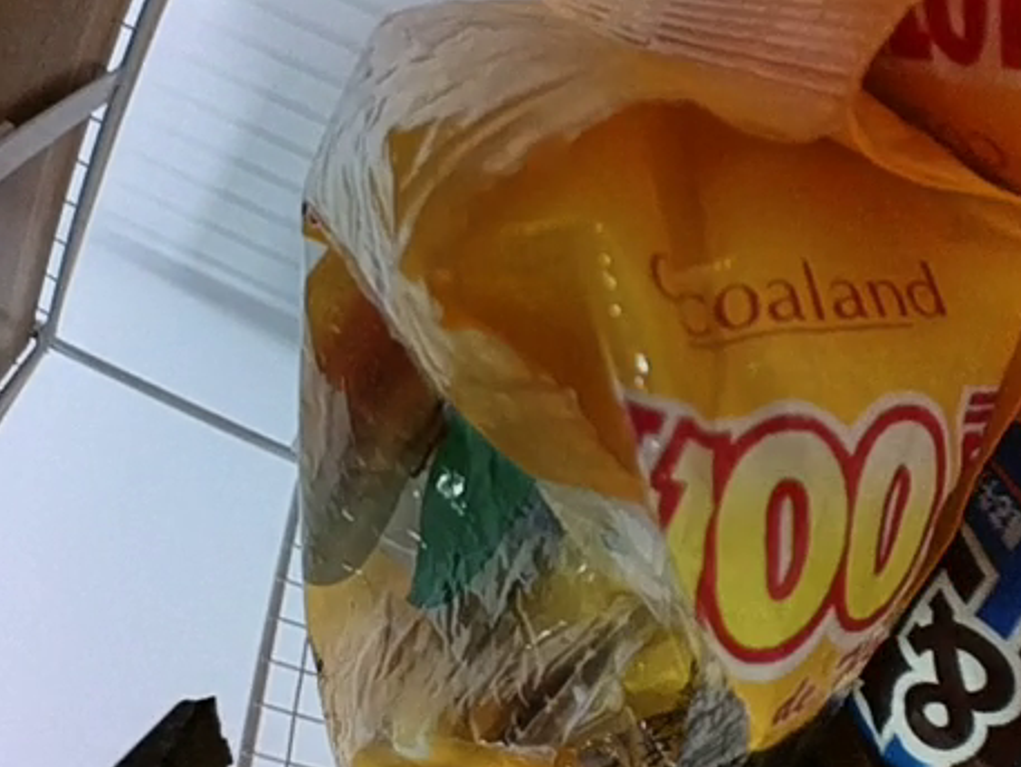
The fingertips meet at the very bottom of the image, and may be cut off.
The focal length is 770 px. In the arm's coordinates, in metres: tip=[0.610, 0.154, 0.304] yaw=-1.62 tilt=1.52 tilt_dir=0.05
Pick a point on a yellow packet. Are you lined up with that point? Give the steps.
Yellow packet: at (729, 332)
Spot straight below the gripper: (461, 741)
Gap right in the picture ≈ 0.068 m
Gap up in the picture ≈ -0.008 m, ignoring height (the point only appears above the landing spot because of the viewpoint)
Picture right, in the arm's axes = (cos(yaw), sin(yaw)) = (cos(-1.62), sin(-1.62)) = (-0.049, -0.999)
Picture up, in the arm's axes = (-sin(yaw), cos(yaw)) = (0.999, -0.049)
Move = gap right × picture right + gap up × picture up = 0.068 × (-0.049, -0.999) + (-0.008) × (0.999, -0.049) = (-0.011, -0.068) m
New position = tip + move = (0.610, 0.154) + (-0.011, -0.068) = (0.599, 0.086) m
Length of the move = √((-0.011)² + (-0.068)²) = 0.069 m
Lined up (within 0.02 m)? 0.069 ≥ 0.02, so no
